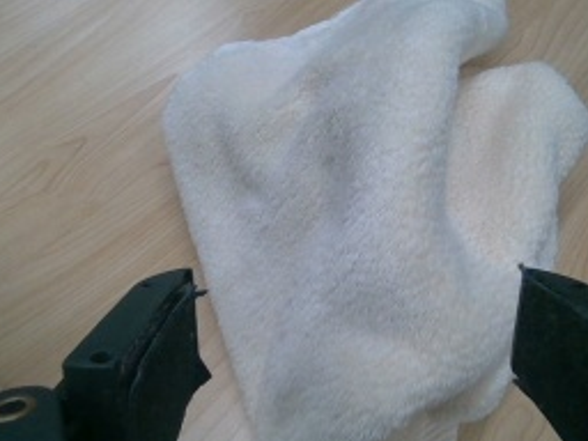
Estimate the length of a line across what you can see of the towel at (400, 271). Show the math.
True size ≈ 15.6 cm
Endpoints: (218, 318), (557, 231)
Size in the image = √((557 - 218)² + (318 - 231)²) = 350 px
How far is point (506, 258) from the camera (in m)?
0.205
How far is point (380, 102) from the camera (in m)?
0.194
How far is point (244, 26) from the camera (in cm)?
34.2
